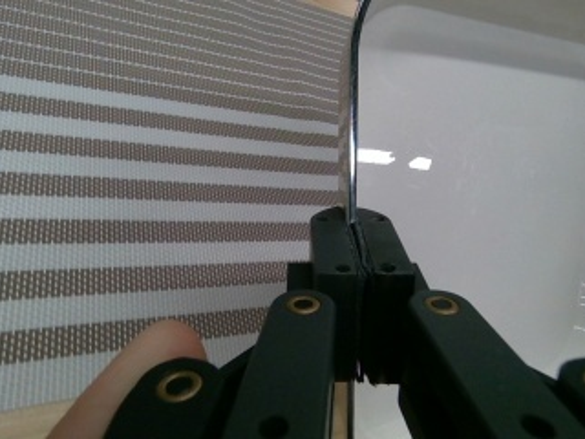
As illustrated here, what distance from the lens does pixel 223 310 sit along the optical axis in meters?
0.177

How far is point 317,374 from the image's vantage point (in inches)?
2.15

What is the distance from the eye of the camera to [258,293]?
18.8cm

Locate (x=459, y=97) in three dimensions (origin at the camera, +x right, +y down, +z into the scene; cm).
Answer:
(6.7, -4.9, 15.5)

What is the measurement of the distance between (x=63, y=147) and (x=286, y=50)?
180 mm

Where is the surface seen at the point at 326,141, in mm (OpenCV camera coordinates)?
(23, -52, 265)

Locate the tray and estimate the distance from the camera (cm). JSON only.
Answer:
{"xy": [510, 183], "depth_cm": 15.8}

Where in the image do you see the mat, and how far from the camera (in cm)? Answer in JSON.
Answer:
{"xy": [108, 183], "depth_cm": 18.6}

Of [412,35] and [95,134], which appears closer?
[412,35]

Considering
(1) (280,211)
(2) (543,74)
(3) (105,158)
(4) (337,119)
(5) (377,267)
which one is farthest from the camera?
(4) (337,119)

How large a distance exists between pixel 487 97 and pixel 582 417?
0.456ft

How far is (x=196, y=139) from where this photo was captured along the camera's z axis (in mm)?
221

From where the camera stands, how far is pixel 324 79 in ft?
0.991

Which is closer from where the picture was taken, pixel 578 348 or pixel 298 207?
pixel 578 348

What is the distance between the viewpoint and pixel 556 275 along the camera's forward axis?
0.161 m

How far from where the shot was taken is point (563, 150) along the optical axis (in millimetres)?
164

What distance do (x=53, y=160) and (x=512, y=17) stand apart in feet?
0.653

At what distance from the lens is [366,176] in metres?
0.134
